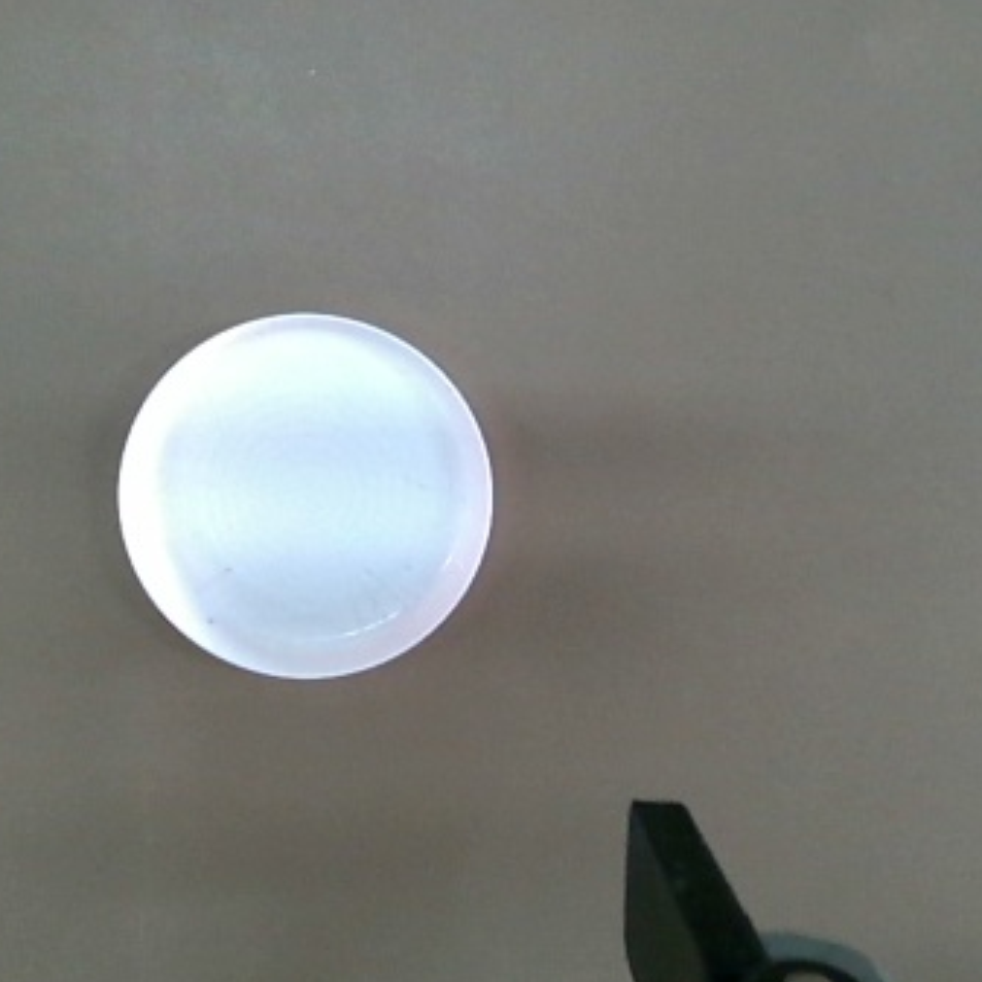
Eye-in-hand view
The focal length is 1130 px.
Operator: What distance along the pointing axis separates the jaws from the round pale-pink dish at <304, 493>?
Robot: 40.6 centimeters
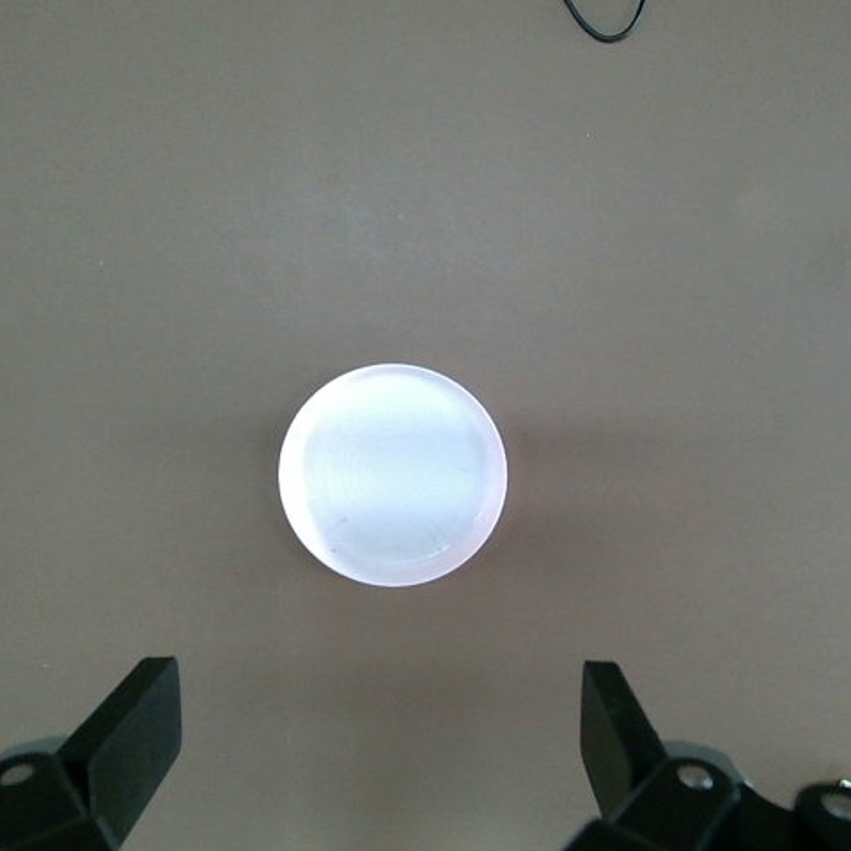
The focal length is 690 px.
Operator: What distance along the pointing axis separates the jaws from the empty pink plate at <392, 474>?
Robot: 40.4 centimeters
